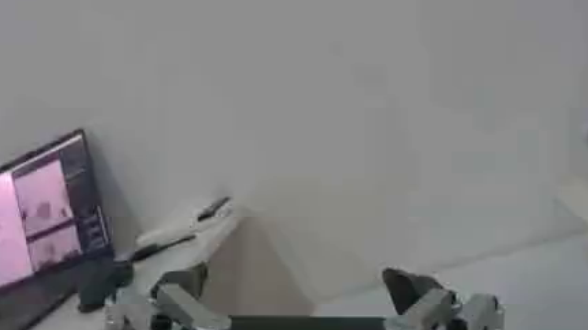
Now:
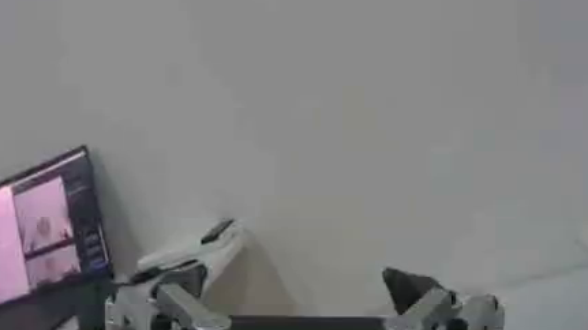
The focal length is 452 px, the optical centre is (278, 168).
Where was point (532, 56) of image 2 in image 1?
[520, 26]
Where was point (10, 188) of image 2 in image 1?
[9, 173]
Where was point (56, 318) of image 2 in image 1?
[58, 296]
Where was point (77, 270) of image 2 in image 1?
[77, 251]
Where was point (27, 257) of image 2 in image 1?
[29, 239]
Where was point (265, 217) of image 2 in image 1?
[260, 194]
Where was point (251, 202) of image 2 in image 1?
[246, 179]
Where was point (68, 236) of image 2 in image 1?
[68, 218]
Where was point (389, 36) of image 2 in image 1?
[378, 9]
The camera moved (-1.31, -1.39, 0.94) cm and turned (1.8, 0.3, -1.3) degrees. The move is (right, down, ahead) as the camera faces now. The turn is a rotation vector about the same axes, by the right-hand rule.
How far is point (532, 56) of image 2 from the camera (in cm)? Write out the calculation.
In image 1: (520, 26)
Lens distortion: small
Without the rotation = (520, 26) rotated by (-1.8, -0.3, 1.3) degrees = (518, 47)
Shift in x = 518 - 532 = -14 px
Pixels from centre = 518 - 278 = 240 px
Depth = (focal length * move right - pixels from centre * move ahead) / shift = (452 * (-1.31) - 240 * 0.94) / (-14) = (-592.12 - 225.6) / (-14) = -817.72 / (-14) = 58.4 cm
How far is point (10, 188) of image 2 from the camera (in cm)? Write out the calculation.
In image 1: (9, 173)
Lens distortion: small
Without the rotation = (9, 173) rotated by (-1.8, -0.3, 1.3) degrees = (5, 181)
Shift in y = 181 - 188 = -7 px, too small to triangulate
Estimated depth ≈ 88.3 cm
